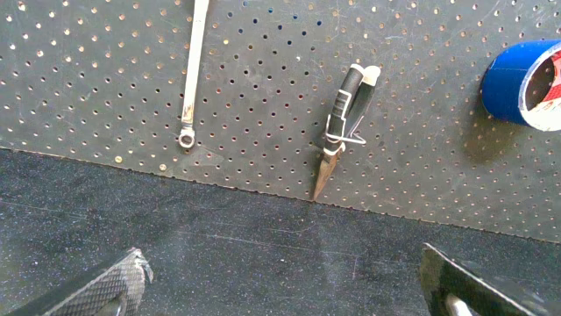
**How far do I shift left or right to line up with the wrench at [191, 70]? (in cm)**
Left 10.3 cm.

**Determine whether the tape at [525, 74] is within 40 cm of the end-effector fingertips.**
Yes.

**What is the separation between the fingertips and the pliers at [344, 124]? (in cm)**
About 23.5 cm.

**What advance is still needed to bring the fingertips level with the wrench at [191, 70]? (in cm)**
About 23.4 cm.

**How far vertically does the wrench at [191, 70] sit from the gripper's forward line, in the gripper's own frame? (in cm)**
Up 2.3 cm.

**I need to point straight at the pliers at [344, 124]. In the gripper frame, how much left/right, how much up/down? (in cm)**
Right 6.1 cm and down 2.9 cm.

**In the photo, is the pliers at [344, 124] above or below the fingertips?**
Above.

